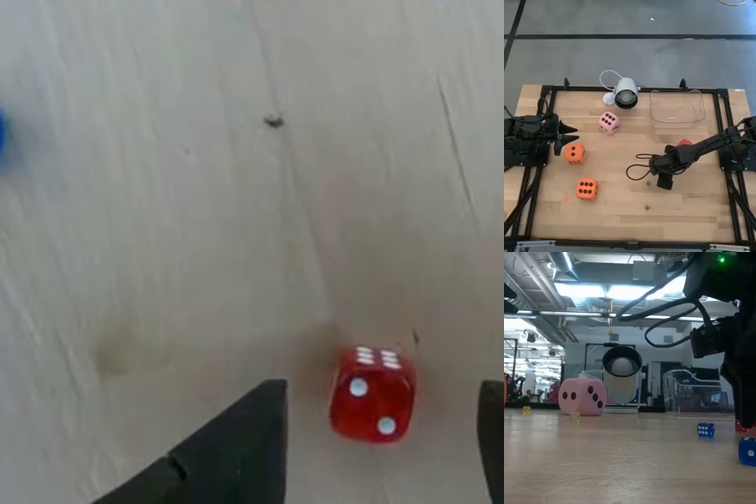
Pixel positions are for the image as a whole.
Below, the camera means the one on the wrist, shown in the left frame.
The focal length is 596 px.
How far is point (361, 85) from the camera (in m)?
0.10
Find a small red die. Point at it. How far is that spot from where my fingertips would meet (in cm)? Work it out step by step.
Where the fingertips would meet: at (389, 410), depth ≈ 10.9 cm
Small red die: at (374, 395), depth ≈ 10.3 cm
Forward = object depth - fingertip depth = 10.3 - 10.9 = -0.6 cm
Right of the fingertips ≈ -0.3 cm
Down from the fingertips ≈ -0.4 cm
Straight-line distance = sqrt(forward^2 + right^2 + down^2) = sqrt((-0.6)^2 + (-0.3)^2 + (-0.4)^2) = 0.8 cm
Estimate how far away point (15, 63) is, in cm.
9.8
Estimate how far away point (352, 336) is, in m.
0.11
